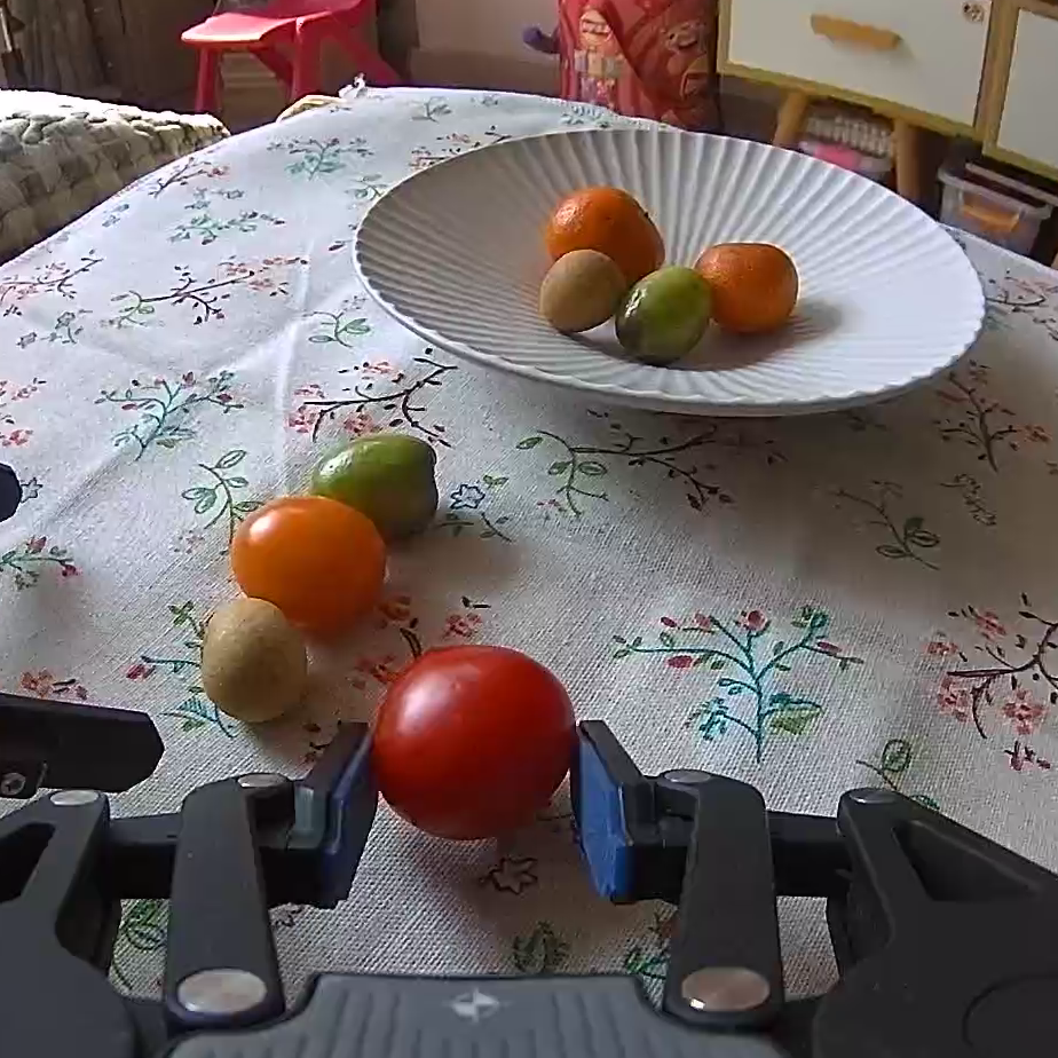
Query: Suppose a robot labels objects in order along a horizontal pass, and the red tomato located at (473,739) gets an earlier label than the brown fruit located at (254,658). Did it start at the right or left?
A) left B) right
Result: B
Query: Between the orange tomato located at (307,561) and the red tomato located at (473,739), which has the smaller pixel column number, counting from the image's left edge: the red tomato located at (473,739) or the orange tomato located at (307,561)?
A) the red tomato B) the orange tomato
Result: B
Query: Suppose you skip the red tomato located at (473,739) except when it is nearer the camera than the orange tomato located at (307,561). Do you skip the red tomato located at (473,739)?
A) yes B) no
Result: B
